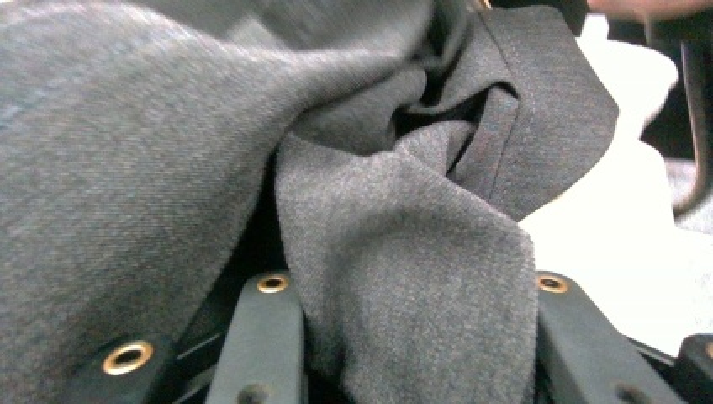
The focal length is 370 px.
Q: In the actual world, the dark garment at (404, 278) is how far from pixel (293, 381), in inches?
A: approximately 1.0 in
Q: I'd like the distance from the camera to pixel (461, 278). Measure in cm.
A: approximately 6.4 cm
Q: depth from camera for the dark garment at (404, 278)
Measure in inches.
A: approximately 2.6 in
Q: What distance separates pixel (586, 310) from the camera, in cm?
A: approximately 6.6 cm
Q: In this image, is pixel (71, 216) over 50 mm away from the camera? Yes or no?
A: yes
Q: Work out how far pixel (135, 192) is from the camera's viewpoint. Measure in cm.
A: approximately 6.6 cm
